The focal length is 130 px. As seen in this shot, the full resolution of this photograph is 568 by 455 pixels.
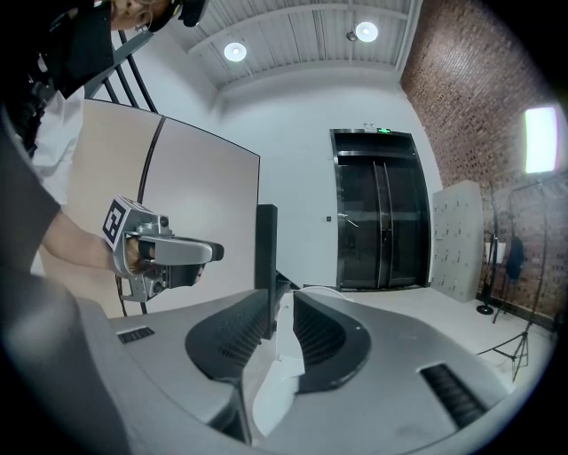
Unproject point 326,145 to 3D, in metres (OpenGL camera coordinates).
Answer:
(0.943, 1.615, -2.412)

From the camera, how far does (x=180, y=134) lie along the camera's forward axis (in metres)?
0.68

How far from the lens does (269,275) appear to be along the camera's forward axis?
111.2 cm

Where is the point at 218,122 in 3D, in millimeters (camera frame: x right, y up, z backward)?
(-1731, 2911, -3060)

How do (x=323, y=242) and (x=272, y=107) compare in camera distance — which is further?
(x=272, y=107)

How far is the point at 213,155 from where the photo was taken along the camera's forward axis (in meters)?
0.88

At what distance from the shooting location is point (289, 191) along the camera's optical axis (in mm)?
2561

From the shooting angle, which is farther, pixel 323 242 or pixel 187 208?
pixel 323 242

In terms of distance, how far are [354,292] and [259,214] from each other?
2.24 meters

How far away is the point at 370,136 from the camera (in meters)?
2.19

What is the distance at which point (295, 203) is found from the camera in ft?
8.26

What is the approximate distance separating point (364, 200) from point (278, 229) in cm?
176.1

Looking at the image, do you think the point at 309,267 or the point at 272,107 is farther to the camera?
the point at 272,107

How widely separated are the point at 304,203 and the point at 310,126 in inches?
69.09

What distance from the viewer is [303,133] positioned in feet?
8.37

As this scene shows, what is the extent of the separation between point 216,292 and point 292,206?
1990 millimetres

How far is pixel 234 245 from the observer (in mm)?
1021
